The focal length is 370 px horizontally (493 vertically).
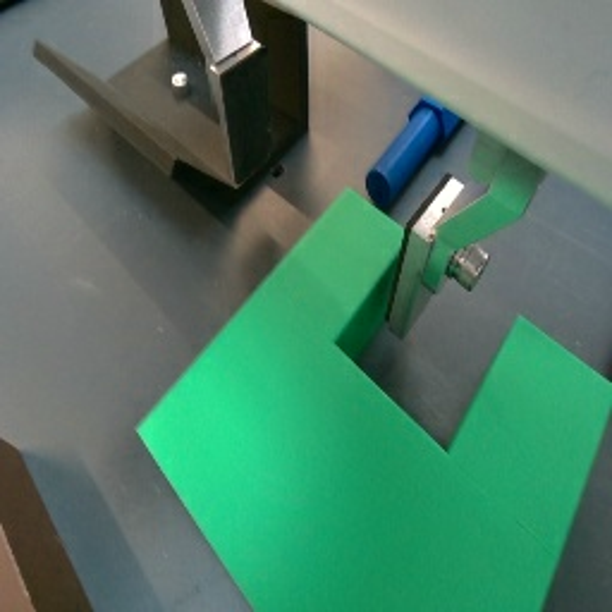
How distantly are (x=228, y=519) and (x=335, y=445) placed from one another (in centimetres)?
3.2

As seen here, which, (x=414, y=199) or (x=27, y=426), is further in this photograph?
(x=414, y=199)

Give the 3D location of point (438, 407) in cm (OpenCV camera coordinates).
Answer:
(5.2, 2.8, 13.8)

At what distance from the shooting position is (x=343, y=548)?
92mm

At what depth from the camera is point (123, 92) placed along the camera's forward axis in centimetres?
22.5

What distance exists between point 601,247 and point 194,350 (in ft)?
0.598

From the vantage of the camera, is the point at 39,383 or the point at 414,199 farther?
the point at 414,199

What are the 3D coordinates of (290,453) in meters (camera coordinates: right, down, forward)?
(-0.002, 0.031, 0.103)

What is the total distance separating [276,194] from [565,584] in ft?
0.527

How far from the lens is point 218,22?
0.125 m

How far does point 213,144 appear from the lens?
0.653 feet

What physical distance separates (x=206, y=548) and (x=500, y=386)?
9.9cm

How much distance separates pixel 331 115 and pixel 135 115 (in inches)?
4.17

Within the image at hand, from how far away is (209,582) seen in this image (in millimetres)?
117

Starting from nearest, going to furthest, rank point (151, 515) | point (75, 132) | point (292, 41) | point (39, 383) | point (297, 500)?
point (297, 500) → point (151, 515) → point (39, 383) → point (292, 41) → point (75, 132)

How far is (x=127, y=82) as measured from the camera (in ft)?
0.754

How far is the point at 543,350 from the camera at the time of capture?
0.113 metres

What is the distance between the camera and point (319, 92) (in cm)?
22.8

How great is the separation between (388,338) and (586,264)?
0.308 feet

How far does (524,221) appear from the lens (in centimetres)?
17.5

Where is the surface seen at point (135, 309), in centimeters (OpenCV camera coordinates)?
(-7.2, 0.1, 16.4)

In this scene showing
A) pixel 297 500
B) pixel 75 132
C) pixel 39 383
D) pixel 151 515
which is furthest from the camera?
pixel 75 132

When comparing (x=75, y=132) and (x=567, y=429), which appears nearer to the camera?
(x=567, y=429)
